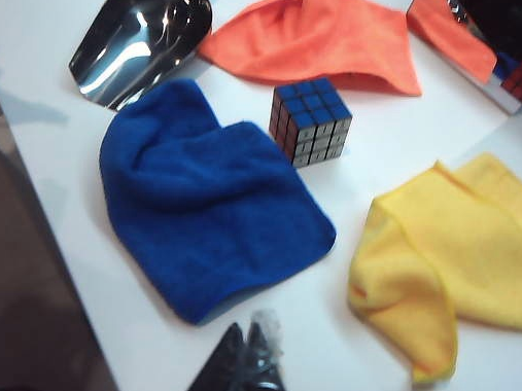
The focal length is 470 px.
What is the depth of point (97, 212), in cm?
40.1
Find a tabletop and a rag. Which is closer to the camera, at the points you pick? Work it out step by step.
Tabletop: at (387, 145), depth ≈ 49.2 cm
Rag: at (208, 197), depth ≈ 39.0 cm
Compare the depths: 39.0 < 49.2
Closer: rag
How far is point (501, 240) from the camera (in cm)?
40.1
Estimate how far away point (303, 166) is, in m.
0.458
